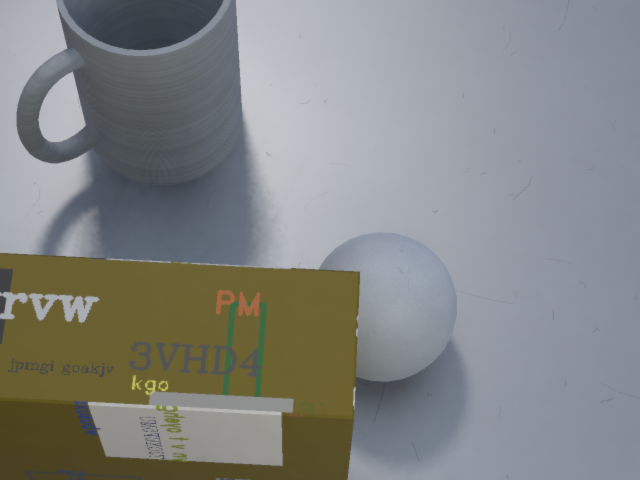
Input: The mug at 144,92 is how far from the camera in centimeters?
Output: Around 66.3 cm
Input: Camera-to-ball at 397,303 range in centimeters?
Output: Around 64.3 cm
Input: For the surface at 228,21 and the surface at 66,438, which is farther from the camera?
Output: The surface at 228,21
